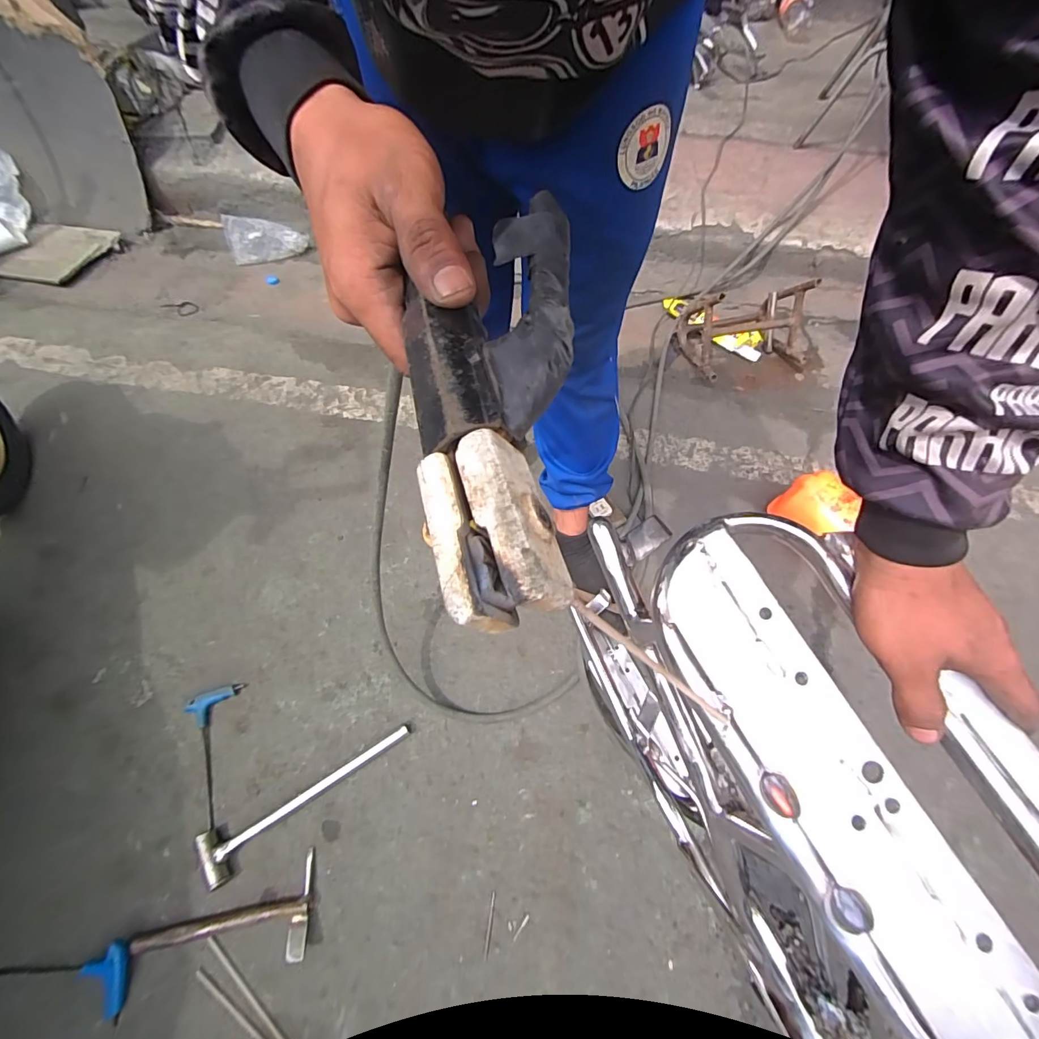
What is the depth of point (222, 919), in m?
0.60
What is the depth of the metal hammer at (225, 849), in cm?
68.0
